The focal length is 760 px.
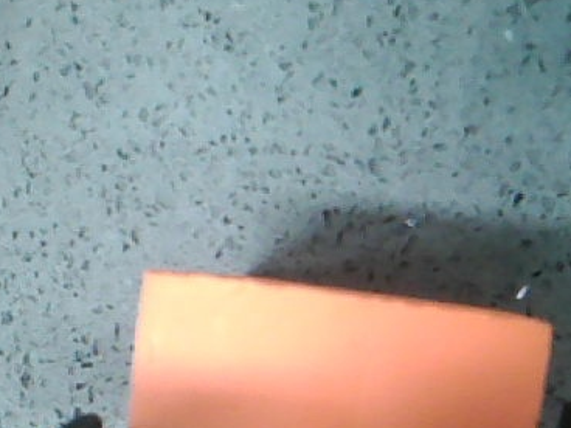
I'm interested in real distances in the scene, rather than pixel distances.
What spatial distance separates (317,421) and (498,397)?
0.084ft

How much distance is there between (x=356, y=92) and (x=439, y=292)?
0.05 m

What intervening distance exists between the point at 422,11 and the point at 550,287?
0.07 metres

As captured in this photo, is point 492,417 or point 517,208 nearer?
point 492,417

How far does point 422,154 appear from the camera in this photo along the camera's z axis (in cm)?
16.8

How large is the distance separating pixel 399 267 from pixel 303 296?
2.41 inches

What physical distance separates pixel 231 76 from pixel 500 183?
0.07 m

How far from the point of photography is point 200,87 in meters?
0.18

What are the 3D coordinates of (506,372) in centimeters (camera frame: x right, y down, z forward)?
(3.1, 2.2, 10.3)

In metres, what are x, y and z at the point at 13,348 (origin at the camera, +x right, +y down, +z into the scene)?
(-0.063, 0.031, 0.179)

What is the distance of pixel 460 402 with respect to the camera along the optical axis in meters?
0.10

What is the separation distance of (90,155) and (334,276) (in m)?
0.06

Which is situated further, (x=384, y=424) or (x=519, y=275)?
(x=519, y=275)

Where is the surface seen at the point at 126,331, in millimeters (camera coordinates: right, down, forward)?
(-36, 27, 175)

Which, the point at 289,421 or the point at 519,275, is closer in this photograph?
the point at 289,421

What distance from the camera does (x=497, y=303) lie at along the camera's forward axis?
0.531 ft

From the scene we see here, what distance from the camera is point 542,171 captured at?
16.4 centimetres

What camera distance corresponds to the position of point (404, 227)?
16.7cm

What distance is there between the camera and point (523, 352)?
0.10 meters

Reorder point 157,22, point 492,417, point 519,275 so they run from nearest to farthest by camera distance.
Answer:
point 492,417, point 519,275, point 157,22

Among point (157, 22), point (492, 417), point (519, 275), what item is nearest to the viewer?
point (492, 417)

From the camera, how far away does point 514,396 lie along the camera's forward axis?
103mm

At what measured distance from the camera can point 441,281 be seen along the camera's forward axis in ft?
0.54
